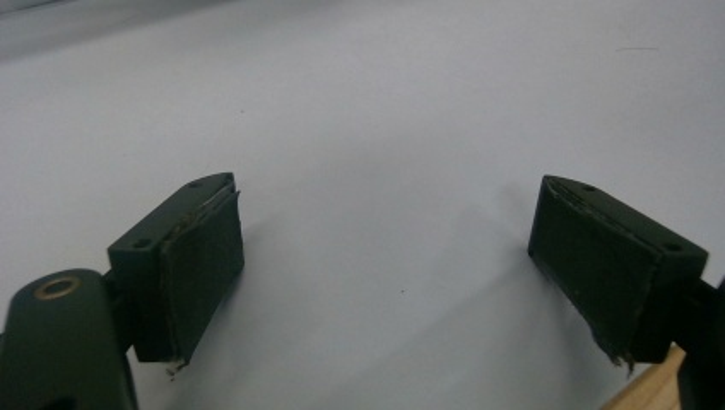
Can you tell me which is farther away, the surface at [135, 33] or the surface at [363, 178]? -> The surface at [135, 33].
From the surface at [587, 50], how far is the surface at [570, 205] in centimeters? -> About 12.1cm.
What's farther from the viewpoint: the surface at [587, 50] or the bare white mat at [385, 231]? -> The surface at [587, 50].
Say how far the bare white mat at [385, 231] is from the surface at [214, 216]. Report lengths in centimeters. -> About 4.9cm.
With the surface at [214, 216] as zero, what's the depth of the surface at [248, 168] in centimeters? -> About 4.5cm.
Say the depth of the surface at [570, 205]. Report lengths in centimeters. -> About 7.5cm.
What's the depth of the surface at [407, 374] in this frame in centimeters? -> About 8.7cm.
